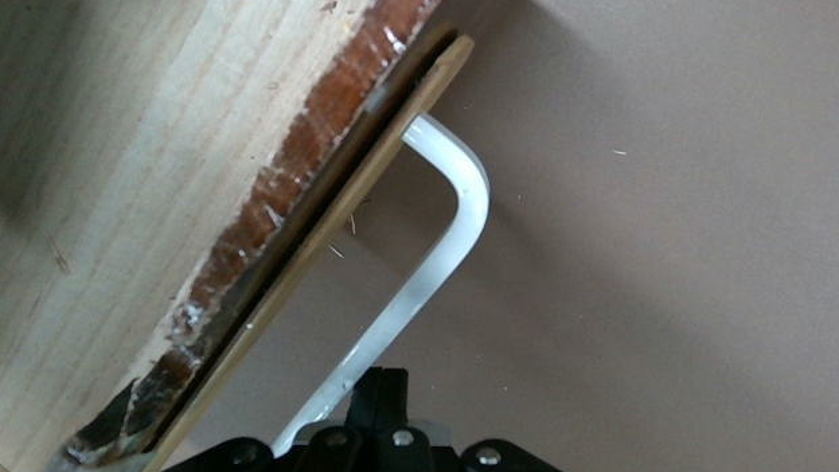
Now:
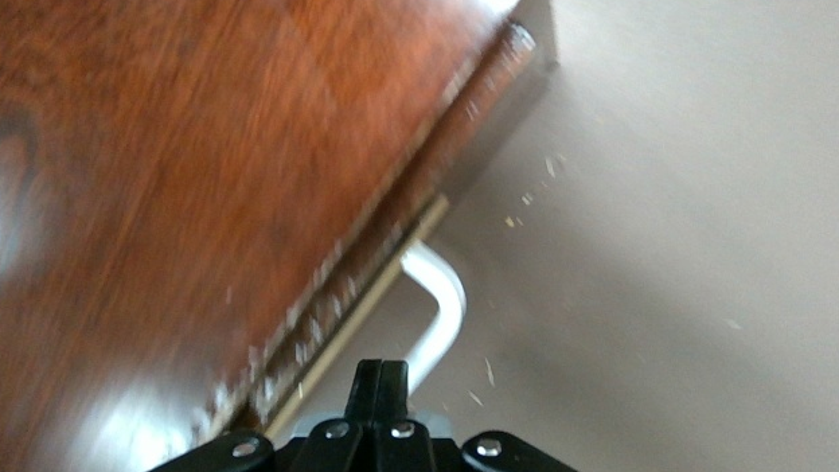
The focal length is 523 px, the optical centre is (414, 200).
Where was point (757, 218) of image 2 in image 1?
[647, 25]
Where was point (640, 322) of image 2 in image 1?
[516, 154]
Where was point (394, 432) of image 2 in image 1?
on the gripper
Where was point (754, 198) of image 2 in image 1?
[645, 0]
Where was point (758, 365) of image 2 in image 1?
[642, 201]
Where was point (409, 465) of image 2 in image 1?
on the gripper
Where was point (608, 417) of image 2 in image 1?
[480, 269]
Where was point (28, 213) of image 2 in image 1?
out of view
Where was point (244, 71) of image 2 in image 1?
out of view
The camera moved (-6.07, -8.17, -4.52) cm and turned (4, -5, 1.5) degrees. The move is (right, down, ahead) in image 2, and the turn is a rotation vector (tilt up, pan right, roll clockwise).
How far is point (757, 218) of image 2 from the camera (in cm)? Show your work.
Match in image 1: (647, 25)
Lens distortion: small
With the camera's turn undone = (647, 25) rotated by (-4, 5, -1.5) degrees = (694, 51)
Disparity in y = 51 − 218 = -167 px
Pixels from centre = 51 − 200 = -149 px
Depth = (focal length × move down − pixels from centre × move ahead) ÷ disparity = (523 × (-8.17) − (-149) × (-4.52)) ÷ (-167) = (-4272.91 − 673.48) ÷ (-167) = -4946.39 ÷ (-167) = 29.6 cm
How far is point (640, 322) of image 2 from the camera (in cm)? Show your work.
Match in image 1: (516, 154)
Lens distortion: small
With the camera's turn undone = (516, 154) rotated by (-4, 5, -1.5) degrees = (563, 187)
Disparity in y = 187 − 322 = -135 px
Pixels from centre = 187 − 200 = -13 px
Depth = (focal length × move down − pixels from centre × move ahead) ÷ disparity = (523 × (-8.17) − (-13) × (-4.52)) ÷ (-135) = (-4272.91 − 58.76) ÷ (-135) = -4331.67 ÷ (-135) = 32.1 cm
